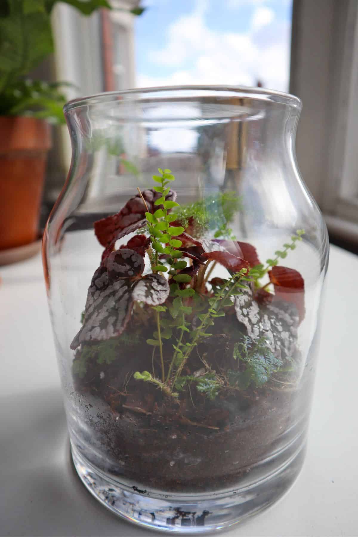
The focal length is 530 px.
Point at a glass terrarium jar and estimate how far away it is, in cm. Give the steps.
Position in the image: (184, 302)
Endpoints: (181, 89), (188, 531)
Span in pixels = √((188 - 181)² + (531 - 89)²) = 442 px
Actual span ≈ 22.1 cm
Depth = focal length × actual span / span in pixels = 530 × 22.1 / 442 = 26.5 cm
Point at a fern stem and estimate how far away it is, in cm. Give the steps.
Position in the image: (203, 326)
Endpoints: (173, 385), (242, 274)
Span in pixels = √((242 - 173)² + (385 - 274)²) = 131 px
Actual span ≈ 6.3 cm
Depth = focal length × actual span / span in pixels = 530 × 6.3 / 131 = 25.5 cm
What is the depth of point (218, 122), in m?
0.255
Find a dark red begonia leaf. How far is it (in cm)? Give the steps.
Position in the image: (128, 216)
Endpoints: (97, 238), (173, 190)
Span in pixels = √((173 - 97)² + (238 - 190)²) = 90 px
Actual span ≈ 5.0 cm
Depth = focal length × actual span / span in pixels = 530 × 5.0 / 90 = 29.4 cm
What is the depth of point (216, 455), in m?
0.252
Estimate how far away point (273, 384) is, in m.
0.266
